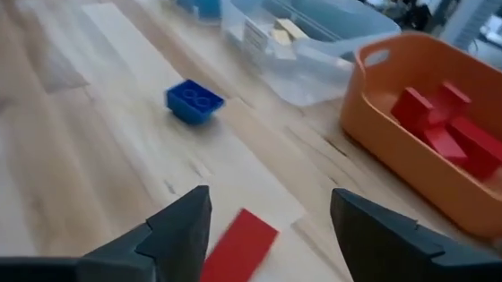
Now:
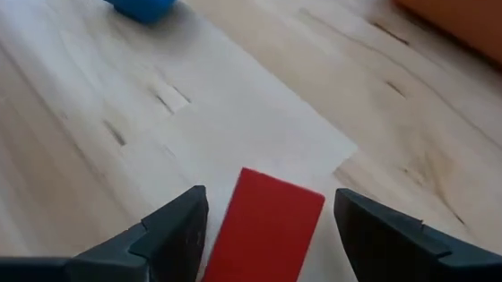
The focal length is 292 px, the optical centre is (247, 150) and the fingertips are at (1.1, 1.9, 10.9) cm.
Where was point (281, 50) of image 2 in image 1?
[270, 150]
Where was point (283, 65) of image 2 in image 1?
[270, 160]
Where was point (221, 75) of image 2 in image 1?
[233, 161]
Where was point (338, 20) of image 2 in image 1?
[306, 136]
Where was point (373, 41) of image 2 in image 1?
[326, 151]
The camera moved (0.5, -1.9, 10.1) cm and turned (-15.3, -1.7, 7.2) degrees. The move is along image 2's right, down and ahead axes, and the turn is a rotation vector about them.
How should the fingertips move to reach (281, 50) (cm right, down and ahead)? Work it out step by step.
In image 1: (270, 150)
Lens distortion: small, but the shift is too small to rely on once the turn is undone
Depth ≈ 16.6 cm
Right of the camera = (x - centre x) * depth / focal length = (281 - 247) * 16.6 / 292 = 1.9 cm
Down from the camera = (y - centre y) * depth / focal length = (50 - 150) * 16.6 / 292 = -5.7 cm
Offset = (right, down, depth) - fingertips = (1.9, -5.7, 16.6) - (1.1, 1.9, 10.9) = (0.8, -7.6, 5.7) cm
Between the fingers? no
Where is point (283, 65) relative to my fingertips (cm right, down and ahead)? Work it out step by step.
In image 1: (270, 160)
Lens distortion: small
Corrected for the turn = (270, 160) rotated by (15.3, 1.7, -7.2) degrees = (276, 77)
Parallax in y = 77 - 65 = 12 px
Pixels from centre = 77 - 150 = -73 px
Depth = (focal length * move down - pixels from centre * move ahead) / parallax = (292 * (-1.9) - (-73) * 10.1) / 12 = (-554.8 - (-737.3)) / 12 = 182.5 / 12 = 15.2 cm
Right of the camera = (x - centre x) * depth / focal length = (283 - 247) * 15.2 / 292 = 1.9 cm
Down from the camera = (y - centre y) * depth / focal length = (65 - 150) * 15.2 / 292 = -4.4 cm
Offset = (right, down, depth) - fingertips = (1.9, -4.4, 15.2) - (1.1, 1.9, 10.9) = (0.8, -6.3, 4.3) cm
Between the fingers? no
